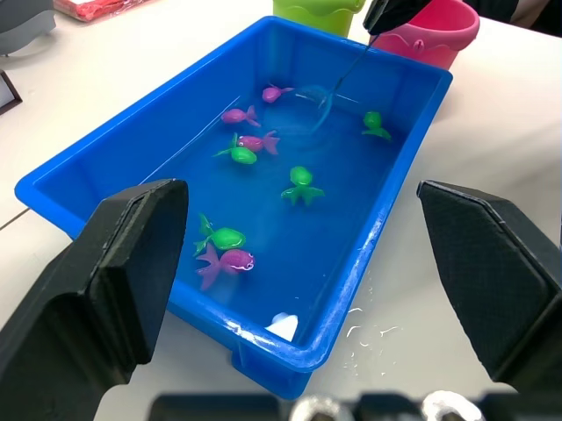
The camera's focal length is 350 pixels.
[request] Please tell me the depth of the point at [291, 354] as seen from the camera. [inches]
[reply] 5.8 inches.
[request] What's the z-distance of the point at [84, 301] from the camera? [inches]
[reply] 2.1 inches.
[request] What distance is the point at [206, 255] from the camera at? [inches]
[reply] 9.3 inches.
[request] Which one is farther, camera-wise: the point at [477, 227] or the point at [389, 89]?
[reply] The point at [389, 89].
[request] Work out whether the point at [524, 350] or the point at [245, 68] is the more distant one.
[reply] The point at [245, 68].
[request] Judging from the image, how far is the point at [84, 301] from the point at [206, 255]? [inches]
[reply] 7.2 inches.
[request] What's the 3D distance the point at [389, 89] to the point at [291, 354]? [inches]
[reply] 10.7 inches.
